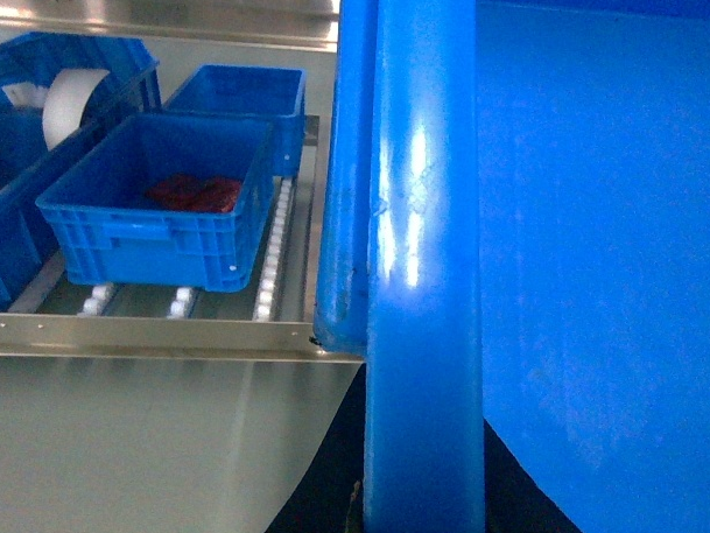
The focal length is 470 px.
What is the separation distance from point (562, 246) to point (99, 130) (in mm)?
1120

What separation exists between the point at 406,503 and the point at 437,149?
5.1 cm

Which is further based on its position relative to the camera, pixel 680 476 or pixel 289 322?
pixel 289 322

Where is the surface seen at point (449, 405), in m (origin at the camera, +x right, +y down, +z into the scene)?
(0.013, 0.019, 0.064)

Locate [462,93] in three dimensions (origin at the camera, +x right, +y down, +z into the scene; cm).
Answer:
(1.7, -2.8, 7.6)

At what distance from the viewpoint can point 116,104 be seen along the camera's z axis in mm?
1153

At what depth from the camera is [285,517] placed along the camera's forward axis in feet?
0.210

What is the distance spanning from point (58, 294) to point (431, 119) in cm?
96.6

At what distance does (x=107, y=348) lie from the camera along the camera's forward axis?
0.822 m

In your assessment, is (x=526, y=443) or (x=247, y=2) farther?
(x=247, y=2)

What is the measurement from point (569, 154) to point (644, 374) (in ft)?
0.379

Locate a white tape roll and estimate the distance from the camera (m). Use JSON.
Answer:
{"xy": [72, 104], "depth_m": 1.034}

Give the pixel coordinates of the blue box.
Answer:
[154, 215]

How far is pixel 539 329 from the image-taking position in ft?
0.727

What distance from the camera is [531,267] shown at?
229mm

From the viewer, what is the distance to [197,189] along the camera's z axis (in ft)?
3.582

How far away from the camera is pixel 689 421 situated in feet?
0.729

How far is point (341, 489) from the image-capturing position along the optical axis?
0.235ft

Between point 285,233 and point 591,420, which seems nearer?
point 591,420
